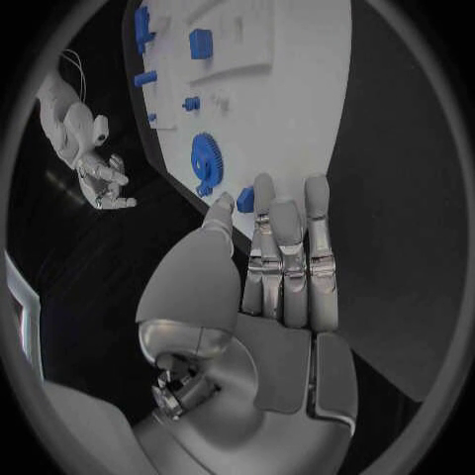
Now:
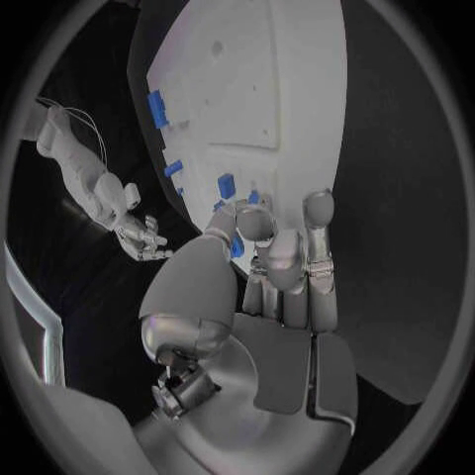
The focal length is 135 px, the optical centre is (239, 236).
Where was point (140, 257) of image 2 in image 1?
[99, 204]
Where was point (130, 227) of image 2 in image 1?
[91, 162]
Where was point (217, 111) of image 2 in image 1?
out of view
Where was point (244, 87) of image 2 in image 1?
out of view
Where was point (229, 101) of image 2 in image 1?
out of view
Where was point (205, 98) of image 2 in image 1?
out of view
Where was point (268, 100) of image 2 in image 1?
out of view
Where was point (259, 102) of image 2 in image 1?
out of view
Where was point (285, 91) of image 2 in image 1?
out of view
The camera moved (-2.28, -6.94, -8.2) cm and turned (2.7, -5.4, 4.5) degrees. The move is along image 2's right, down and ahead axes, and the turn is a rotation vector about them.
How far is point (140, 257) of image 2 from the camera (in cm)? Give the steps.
Same point in image 1: (99, 204)
Lens distortion: too large to triangulate
Depth by eye ≈ 29.9 cm
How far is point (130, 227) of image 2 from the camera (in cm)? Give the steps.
Same point in image 1: (91, 162)
Lens distortion: too large to triangulate
Depth by eye ≈ 26.0 cm
